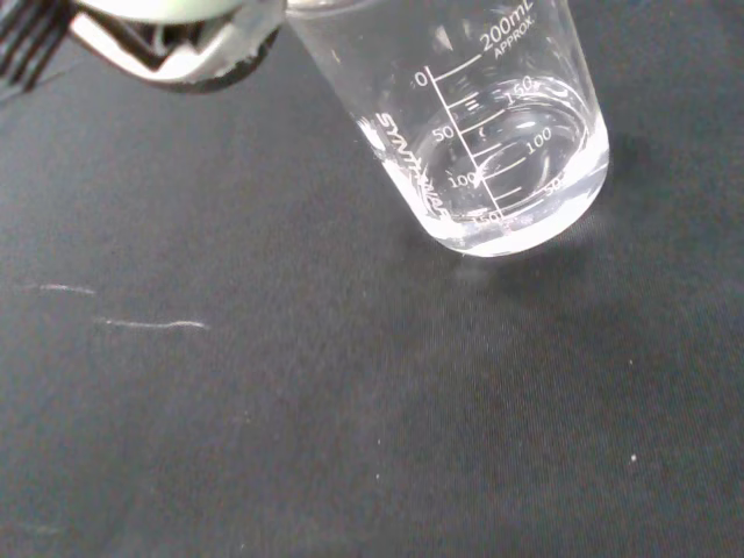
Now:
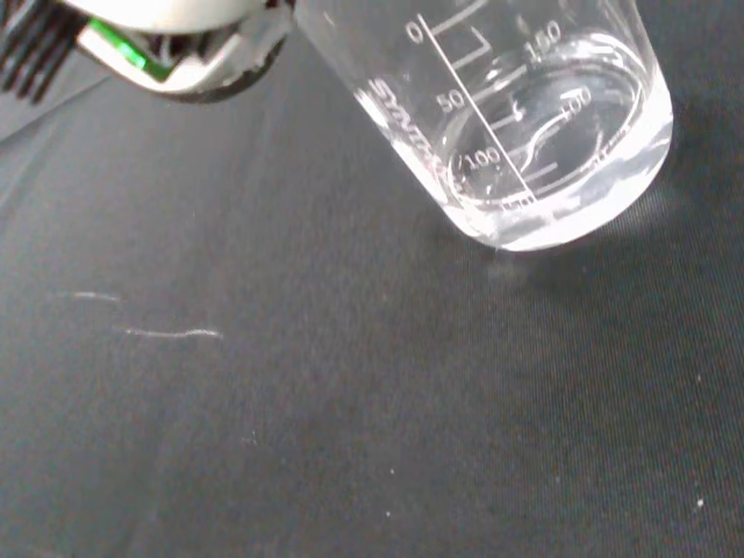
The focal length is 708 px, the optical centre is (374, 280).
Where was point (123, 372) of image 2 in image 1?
[107, 360]
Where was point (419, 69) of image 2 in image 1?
[417, 107]
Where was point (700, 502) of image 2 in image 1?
[633, 457]
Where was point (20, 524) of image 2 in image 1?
[9, 502]
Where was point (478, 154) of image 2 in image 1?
[460, 176]
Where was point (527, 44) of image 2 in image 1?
[504, 92]
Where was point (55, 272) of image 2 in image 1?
[20, 264]
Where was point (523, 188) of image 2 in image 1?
[493, 206]
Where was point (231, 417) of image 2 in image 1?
[223, 399]
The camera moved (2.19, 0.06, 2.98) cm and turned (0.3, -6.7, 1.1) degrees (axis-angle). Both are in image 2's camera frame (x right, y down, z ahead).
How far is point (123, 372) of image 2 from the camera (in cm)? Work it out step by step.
In image 1: (107, 360)
Lens distortion: small
With the camera's turn undone = (107, 360) rotated by (-0.3, 6.7, -1.1) degrees = (199, 365)
Shift in x = 199 - 123 = 76 px
Pixels from centre = 199 - 374 = -175 px
Depth = (focal length × move right - pixels from centre × move ahead) / shift = (708 × 2.19 - (-175) × 2.98) / 76 = (1550.52 - (-521.5)) / 76 = 2072.02 / 76 = 27.3 cm
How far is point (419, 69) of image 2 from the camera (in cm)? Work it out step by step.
In image 1: (417, 107)
Lens distortion: small
With the camera's turn undone = (417, 107) rotated by (-0.3, 6.7, -1.1) degrees = (498, 107)
Shift in x = 498 - 419 = 79 px
Pixels from centre = 498 - 374 = 124 px
Depth = (focal length × move right - pixels from centre × move ahead) / shift = (708 × 2.19 - 124 × 2.98) / 79 = (1550.52 - 369.52) / 79 = 1181 / 79 = 14.9 cm
